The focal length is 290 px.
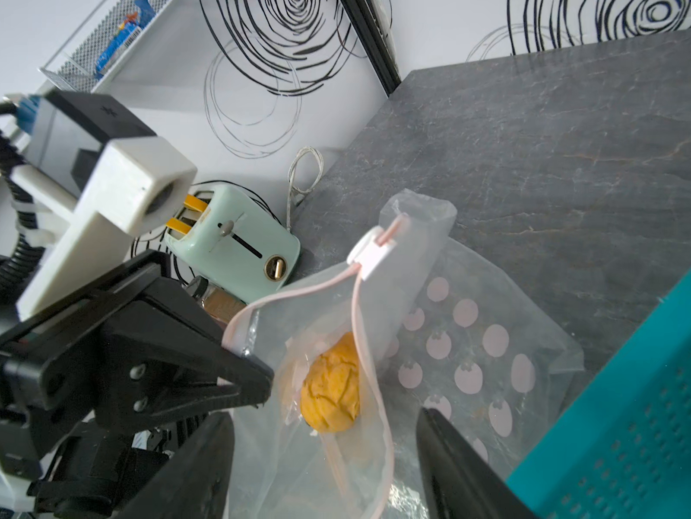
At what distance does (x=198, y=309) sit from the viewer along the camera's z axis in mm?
152

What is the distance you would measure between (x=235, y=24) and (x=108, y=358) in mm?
579

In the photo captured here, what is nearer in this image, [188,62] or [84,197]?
[84,197]

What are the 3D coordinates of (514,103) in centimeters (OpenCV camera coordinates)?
(22.9, -19.9, 41.4)

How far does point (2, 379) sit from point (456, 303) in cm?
31.2

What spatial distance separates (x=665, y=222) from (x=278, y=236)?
40.9 cm

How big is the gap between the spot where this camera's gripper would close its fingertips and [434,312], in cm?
23.5

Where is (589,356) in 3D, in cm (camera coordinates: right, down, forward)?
(17.9, 6.6, 22.8)

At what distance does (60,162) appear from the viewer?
95mm

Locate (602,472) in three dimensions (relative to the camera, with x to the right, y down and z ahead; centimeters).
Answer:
(11.4, 8.9, 13.8)

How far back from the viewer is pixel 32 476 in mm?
115

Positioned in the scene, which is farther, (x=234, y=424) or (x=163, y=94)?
(x=163, y=94)

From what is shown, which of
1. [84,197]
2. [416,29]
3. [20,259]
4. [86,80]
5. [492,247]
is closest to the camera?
[84,197]

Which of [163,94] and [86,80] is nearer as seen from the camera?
[86,80]

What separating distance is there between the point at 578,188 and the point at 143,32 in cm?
54.9

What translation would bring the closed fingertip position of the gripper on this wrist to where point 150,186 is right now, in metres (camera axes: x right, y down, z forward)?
(-0.063, -0.075, 0.004)

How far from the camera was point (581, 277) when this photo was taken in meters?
0.26

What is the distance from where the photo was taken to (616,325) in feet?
0.76

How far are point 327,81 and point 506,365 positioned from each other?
23.38 inches

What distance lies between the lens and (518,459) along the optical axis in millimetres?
217

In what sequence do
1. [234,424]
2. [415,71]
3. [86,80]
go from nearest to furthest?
[234,424] < [86,80] < [415,71]

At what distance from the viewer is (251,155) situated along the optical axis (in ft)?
1.93

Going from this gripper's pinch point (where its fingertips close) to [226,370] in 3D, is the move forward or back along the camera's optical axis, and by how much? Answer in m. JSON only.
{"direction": "forward", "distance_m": 0.043}

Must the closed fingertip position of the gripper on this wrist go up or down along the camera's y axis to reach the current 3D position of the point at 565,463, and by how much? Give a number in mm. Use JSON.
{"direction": "down", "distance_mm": 30}

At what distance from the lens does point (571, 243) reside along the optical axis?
0.28m

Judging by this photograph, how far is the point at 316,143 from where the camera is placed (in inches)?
25.44

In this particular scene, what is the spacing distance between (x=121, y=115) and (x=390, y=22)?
2.168ft
